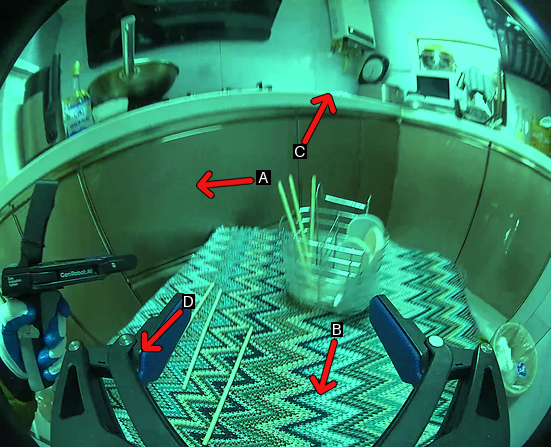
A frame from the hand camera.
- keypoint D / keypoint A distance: 45.7 cm
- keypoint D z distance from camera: 6.3 cm
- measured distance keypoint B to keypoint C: 69.4 cm
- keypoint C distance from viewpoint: 52.6 cm
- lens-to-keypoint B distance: 20.5 cm
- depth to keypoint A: 46.9 cm
